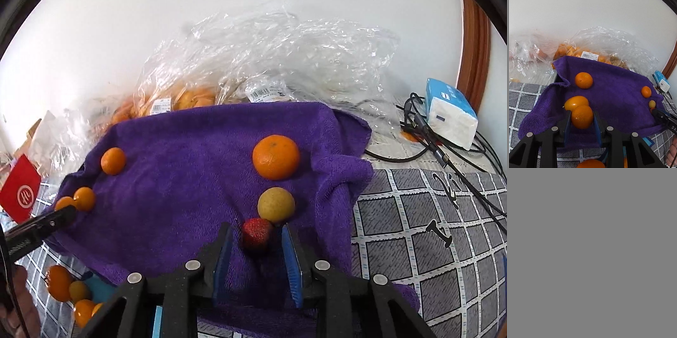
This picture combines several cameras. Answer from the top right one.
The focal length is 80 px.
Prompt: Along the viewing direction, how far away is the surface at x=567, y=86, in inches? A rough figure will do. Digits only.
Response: 6

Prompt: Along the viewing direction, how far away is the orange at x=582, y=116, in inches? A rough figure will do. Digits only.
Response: 4

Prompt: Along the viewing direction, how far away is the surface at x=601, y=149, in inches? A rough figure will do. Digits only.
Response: 4

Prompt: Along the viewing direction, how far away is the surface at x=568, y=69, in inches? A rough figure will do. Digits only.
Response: 8

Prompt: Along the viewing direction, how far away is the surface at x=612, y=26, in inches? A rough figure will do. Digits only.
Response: 12

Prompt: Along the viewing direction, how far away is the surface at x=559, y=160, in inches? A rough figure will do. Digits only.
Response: 3

